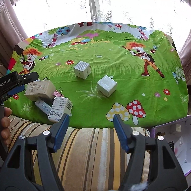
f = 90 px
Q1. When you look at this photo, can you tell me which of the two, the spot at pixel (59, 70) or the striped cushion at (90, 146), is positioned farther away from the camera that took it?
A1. the spot at pixel (59, 70)

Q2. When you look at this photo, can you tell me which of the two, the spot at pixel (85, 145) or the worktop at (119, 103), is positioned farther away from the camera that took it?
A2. the worktop at (119, 103)

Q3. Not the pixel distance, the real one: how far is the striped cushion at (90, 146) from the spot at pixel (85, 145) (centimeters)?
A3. 1.0 cm

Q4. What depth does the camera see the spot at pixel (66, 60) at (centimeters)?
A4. 36.8 cm

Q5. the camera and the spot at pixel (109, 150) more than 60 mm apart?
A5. yes

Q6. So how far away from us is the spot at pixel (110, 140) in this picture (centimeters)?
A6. 16.1 cm

